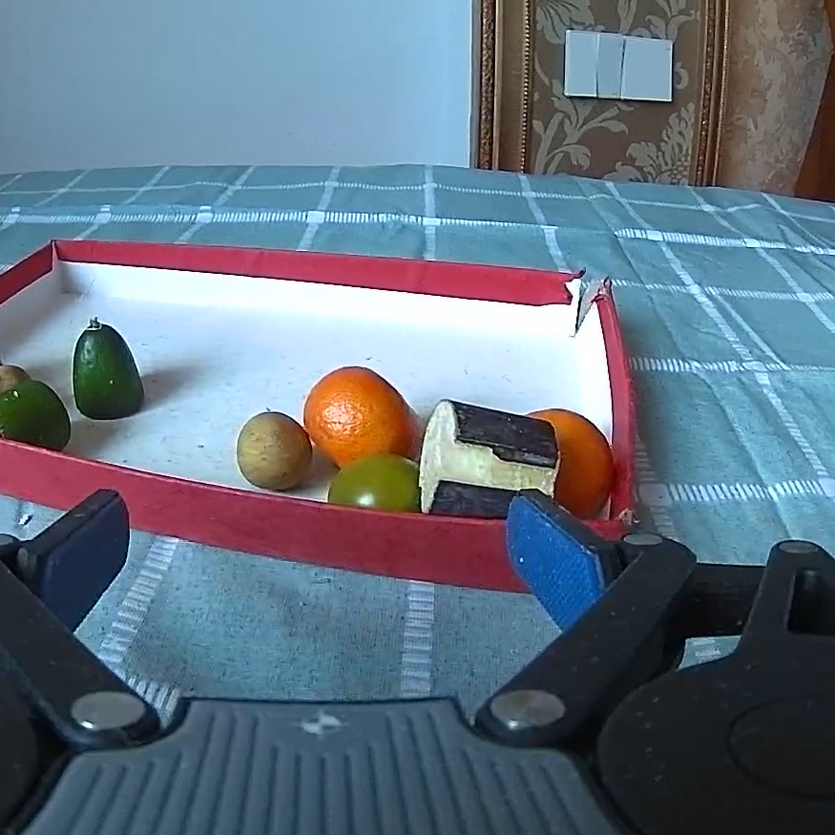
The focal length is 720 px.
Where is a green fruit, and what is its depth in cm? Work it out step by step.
Location: (106, 380)
Edge pixels: (107, 325), (107, 419)
Size in pixels = 419 - 325 = 94 px
Real size ≈ 4.1 cm
Distance from the camera = focal length · real size / size in pixels = 720 · 4.1 / 94 = 31.4 cm
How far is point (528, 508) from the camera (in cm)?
11.5
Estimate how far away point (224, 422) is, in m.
0.30
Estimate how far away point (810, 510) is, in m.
0.23
